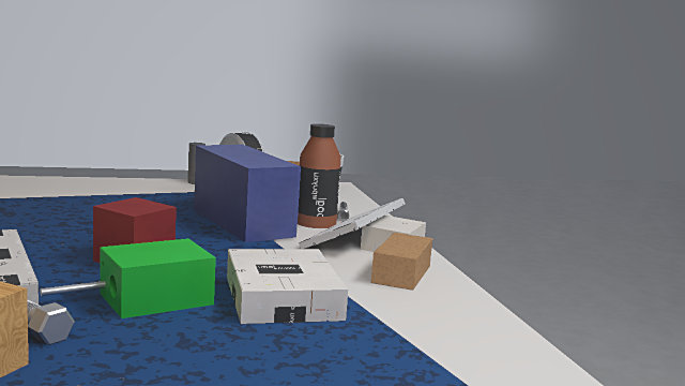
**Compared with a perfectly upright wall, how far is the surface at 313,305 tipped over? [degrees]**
0

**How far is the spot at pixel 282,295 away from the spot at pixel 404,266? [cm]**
15.5

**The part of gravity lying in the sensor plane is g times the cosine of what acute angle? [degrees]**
12

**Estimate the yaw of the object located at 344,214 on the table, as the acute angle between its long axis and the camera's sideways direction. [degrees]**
90

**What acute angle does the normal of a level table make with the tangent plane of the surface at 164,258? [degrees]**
88

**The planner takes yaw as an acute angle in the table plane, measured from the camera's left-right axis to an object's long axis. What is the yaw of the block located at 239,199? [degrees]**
58

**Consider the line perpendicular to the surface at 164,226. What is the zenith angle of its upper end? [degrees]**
90

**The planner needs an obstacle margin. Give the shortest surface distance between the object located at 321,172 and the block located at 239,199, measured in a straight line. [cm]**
3.4

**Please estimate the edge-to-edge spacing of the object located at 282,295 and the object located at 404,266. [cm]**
5.1

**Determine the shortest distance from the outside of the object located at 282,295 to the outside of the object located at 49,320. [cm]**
12.5

